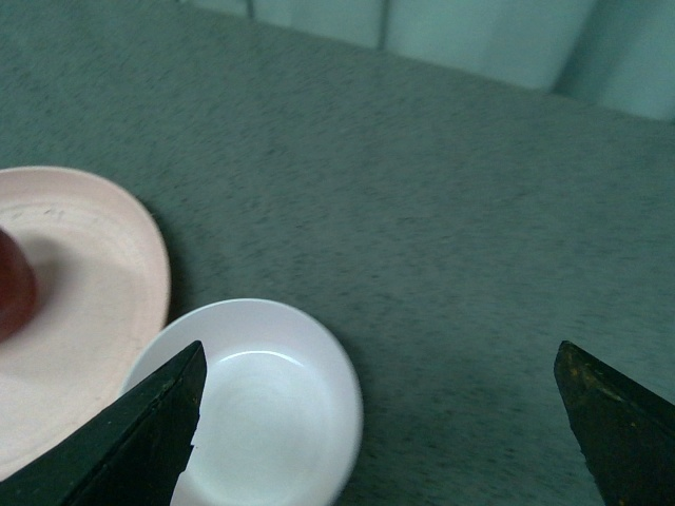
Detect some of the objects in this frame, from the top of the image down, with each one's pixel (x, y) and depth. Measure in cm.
pink plate: [99, 260]; 29.8 cm
red apple: [18, 285]; 24.7 cm
white bowl: [281, 423]; 24.3 cm

